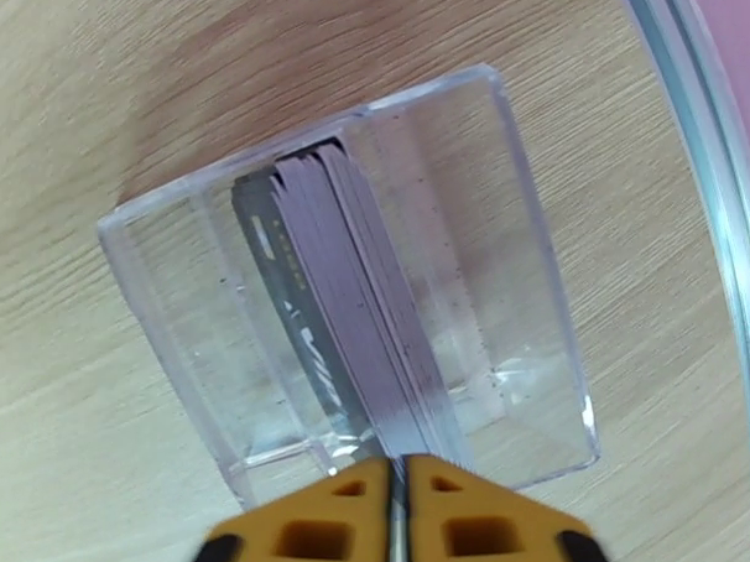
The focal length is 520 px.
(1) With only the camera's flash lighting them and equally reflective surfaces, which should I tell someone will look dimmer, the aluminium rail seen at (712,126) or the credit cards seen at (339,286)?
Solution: the aluminium rail
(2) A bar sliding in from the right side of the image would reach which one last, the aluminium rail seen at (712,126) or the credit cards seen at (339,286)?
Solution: the credit cards
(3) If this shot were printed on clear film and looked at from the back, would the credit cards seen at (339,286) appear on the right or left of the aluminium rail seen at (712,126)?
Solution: right
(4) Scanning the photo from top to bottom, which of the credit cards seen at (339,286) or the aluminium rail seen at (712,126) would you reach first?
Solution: the aluminium rail
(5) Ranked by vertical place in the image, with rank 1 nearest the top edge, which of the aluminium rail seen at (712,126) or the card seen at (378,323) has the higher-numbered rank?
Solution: the card
